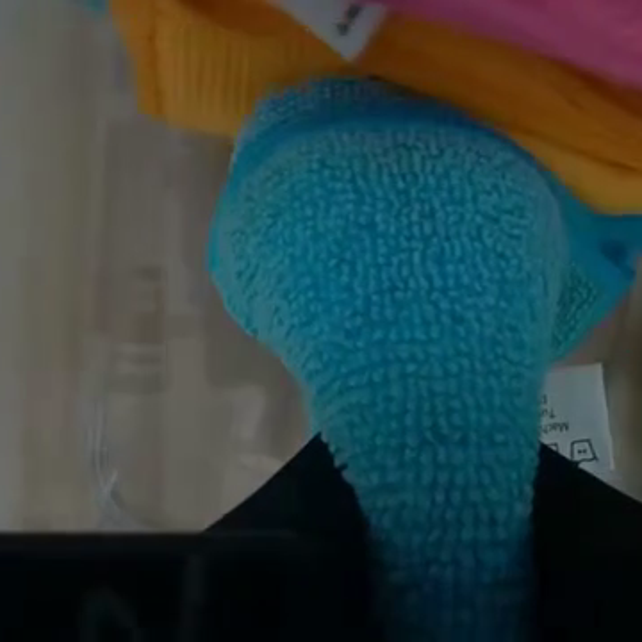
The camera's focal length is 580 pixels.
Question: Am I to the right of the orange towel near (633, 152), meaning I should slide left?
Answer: No.

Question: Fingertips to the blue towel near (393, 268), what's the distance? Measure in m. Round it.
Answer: 0.05 m.

